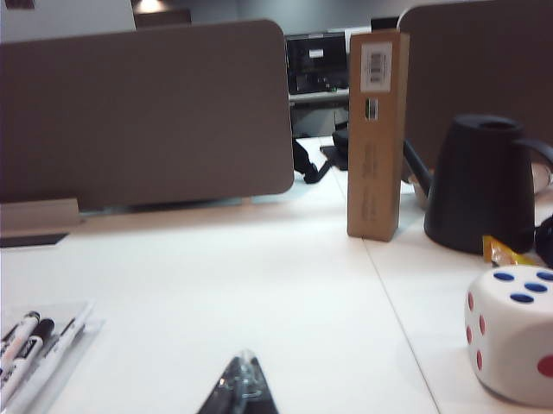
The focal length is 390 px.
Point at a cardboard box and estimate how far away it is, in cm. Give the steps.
Location: (376, 133)
Opposite edges: (372, 239), (380, 31)
Size in the image = √((380 − 372)² + (239 − 31)²) = 208 px
Actual size ≈ 29.0 cm
Depth = focal length × actual size / size in the image = 390 × 29.0 / 208 = 54.4 cm
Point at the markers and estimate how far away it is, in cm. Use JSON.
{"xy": [22, 343], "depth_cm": 39.0}
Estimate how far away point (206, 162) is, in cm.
75.4
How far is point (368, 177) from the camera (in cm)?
57.3
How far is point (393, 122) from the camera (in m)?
0.533
